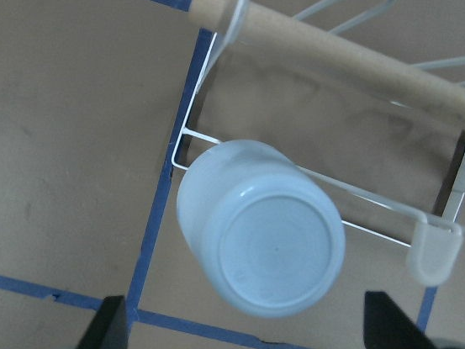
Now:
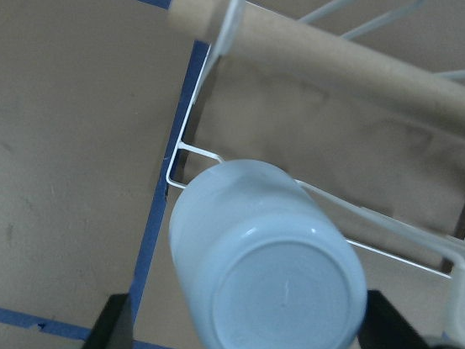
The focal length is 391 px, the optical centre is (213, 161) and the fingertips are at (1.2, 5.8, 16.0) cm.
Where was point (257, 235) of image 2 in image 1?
[255, 191]
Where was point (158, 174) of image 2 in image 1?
[164, 157]
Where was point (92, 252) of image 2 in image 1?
[103, 229]
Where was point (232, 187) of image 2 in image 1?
[235, 157]
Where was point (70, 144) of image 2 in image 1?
[84, 129]
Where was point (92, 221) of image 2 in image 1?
[103, 200]
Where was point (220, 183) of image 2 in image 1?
[224, 156]
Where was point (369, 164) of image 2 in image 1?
[355, 150]
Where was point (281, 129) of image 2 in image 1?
[275, 117]
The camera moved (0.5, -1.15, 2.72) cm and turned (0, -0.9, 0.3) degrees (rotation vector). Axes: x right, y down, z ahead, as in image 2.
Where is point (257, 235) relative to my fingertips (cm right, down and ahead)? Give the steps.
In image 1: (255, 191)
Lens distortion: small
Corrected for the turn = (255, 191) rotated by (0, 0.9, -0.3) degrees = (261, 191)
Disparity in y = 191 - 235 = -44 px
Pixels from centre = 191 - 161 = 30 px
Depth = (focal length * move down - pixels from centre * move ahead) / disparity = (391 * (-1.15) - 30 * 2.72) / (-44) = (-449.65 - 81.6) / (-44) = -531.25 / (-44) = 12.1 cm
Right of the camera = (x - centre x) * depth / focal length = (257 - 213) * 12.1 / 391 = 1.4 cm
Down from the camera = (y - centre y) * depth / focal length = (235 - 161) * 12.1 / 391 = 2.3 cm
Offset = (right, down, depth) - fingertips = (1.4, 2.3, 12.1) - (1.2, 5.8, 16.0) = (0.2, -3.5, -3.9) cm
Between the fingers? no
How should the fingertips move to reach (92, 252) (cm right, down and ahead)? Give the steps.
In image 1: (103, 229)
Lens distortion: small
Corrected for the turn = (103, 229) rotated by (0, 0.9, -0.3) degrees = (110, 229)
Disparity in y = 229 - 252 = -23 px
Pixels from centre = 229 - 161 = 68 px
Depth = (focal length * move down - pixels from centre * move ahead) / disparity = (391 * (-1.15) - 68 * 2.72) / (-23) = (-449.65 - 184.96) / (-23) = -634.61 / (-23) = 27.6 cm
Right of the camera = (x - centre x) * depth / focal length = (92 - 213) * 27.6 / 391 = -8.5 cm
Down from the camera = (y - centre y) * depth / focal length = (252 - 161) * 27.6 / 391 = 6.4 cm
Offset = (right, down, depth) - fingertips = (-8.5, 6.4, 27.6) - (1.2, 5.8, 16.0) = (-9.7, 0.6, 11.6) cm
Between the fingers? no
